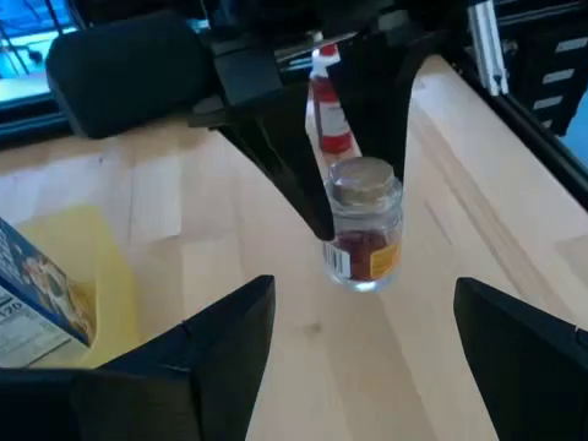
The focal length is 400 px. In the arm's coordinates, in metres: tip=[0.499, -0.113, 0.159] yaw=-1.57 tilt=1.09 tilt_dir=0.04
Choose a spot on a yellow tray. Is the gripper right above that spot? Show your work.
Yellow tray: pixel (71, 234)
Spot straight below the gripper: below the picture
Gap right in the picture ≈ -0.199 m
Gap up in the picture ≈ 0.122 m
Picture right, in the arm's axes = (cos(yaw), sin(yaw)) = (cos(-1.57), sin(-1.57)) = (0.001, -1.000)
Picture up, in the arm's axes = (-sin(yaw), cos(yaw)) = (1.000, 0.001)
Move = gap right × picture right + gap up × picture up = -0.199 × (0.001, -1.000) + 0.122 × (1.000, 0.001) = (0.122, 0.199) m
Goal = tip + move = (0.499, -0.113) + (0.122, 0.199) = (0.621, 0.086) m
Distance to move = √(0.122² + 0.199²) = 0.233 m
Lined up (within 0.02 m)? 0.233 ≥ 0.02, so no
